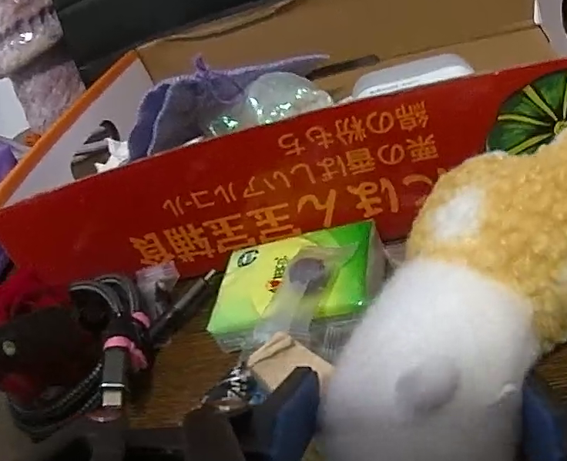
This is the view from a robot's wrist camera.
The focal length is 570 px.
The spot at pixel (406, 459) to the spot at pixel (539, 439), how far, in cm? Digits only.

2.9

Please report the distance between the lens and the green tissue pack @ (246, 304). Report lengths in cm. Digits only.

22.3

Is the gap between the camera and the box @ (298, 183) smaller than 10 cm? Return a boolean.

false

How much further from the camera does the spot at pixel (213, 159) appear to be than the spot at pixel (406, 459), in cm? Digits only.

12.5

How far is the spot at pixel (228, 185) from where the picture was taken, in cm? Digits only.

24.4

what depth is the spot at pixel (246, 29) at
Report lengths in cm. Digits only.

43.0

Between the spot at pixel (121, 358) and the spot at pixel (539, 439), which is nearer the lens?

spot at pixel (539, 439)

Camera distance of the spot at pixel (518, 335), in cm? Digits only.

11.5

